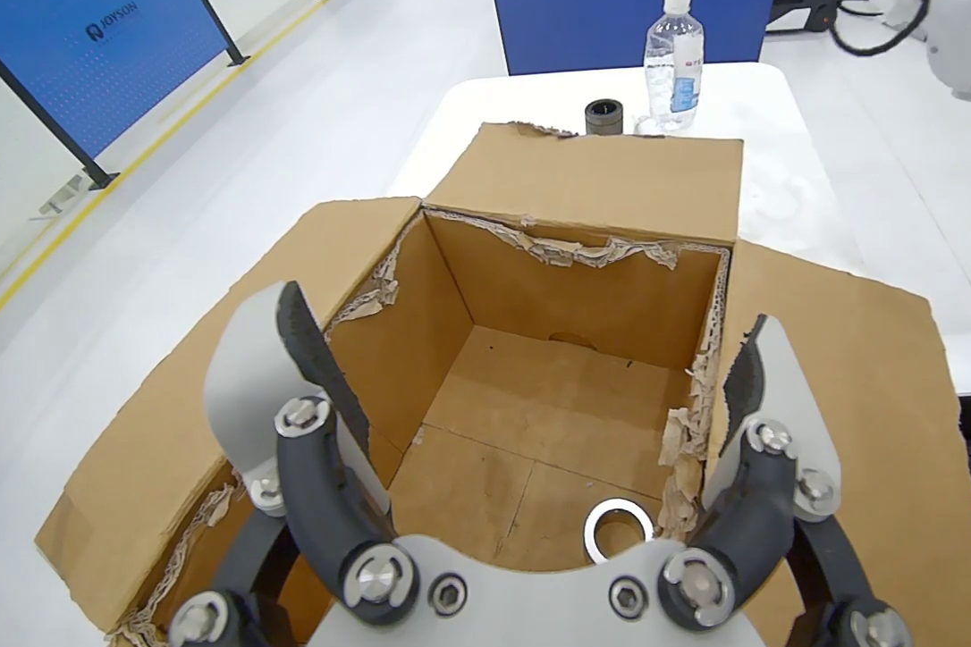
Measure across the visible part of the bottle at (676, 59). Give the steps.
Real span ≈ 7.8 cm
Edge pixels: (645, 58), (703, 61)
Span in the image = √((703 − 645)² + (61 − 58)²) = 58 px
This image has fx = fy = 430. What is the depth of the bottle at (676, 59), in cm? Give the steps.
Depth = focal length × real span ÷ span in the image = 430 × 7.8 ÷ 58 = 57.8 cm
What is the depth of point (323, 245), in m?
0.32
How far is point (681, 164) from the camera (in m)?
0.33
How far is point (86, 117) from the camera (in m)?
2.07
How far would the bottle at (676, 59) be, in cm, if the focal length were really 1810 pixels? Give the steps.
Depth = focal length × real span ÷ span in the image = 1810 × 7.8 ÷ 58 = 243.4 cm
